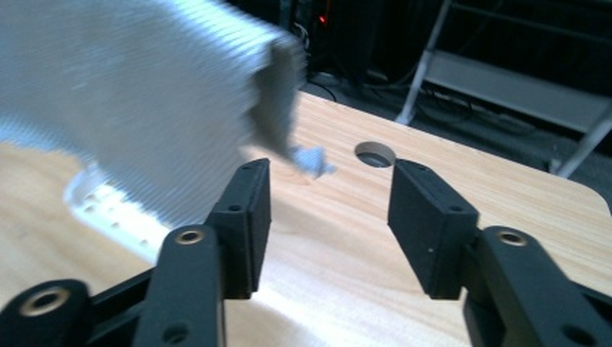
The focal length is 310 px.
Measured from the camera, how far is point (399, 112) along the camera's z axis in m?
1.728

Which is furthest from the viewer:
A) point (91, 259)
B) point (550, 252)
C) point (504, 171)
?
point (504, 171)

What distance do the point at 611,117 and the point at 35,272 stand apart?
5.549 feet

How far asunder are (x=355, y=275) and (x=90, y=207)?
0.733ft

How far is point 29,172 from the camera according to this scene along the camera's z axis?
0.299 meters

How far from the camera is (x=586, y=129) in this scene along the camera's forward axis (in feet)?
4.197

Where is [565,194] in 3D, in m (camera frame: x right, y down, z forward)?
(0.289, 0.024, 0.346)

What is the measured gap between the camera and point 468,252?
0.232 ft

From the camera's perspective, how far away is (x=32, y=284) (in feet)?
0.723

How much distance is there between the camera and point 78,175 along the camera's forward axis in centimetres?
26.5

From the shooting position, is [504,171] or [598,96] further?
[598,96]

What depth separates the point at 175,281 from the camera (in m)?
0.056

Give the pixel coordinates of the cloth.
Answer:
(145, 93)

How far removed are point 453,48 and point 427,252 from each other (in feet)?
6.004

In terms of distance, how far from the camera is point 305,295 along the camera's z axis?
0.759 feet

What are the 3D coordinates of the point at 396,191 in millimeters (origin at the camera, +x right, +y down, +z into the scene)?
(28, 6, 98)

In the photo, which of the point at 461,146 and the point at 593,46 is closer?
the point at 461,146

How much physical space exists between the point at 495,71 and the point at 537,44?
0.354 metres
